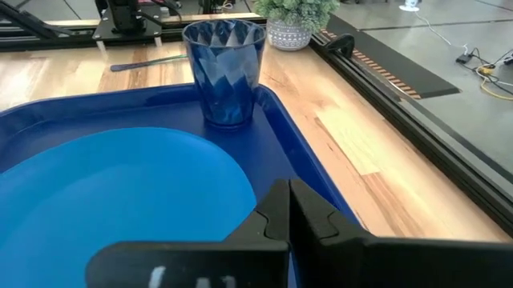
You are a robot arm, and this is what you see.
What is the longest measurement of the dark-blue cup at column 224, row 71?
12.6cm
Estimate the dark-blue cup at column 224, row 71's real width, not how big it looks in the image.
7.3cm
Estimate the camera's range to the dark-blue cup at column 224, row 71.
27.7cm
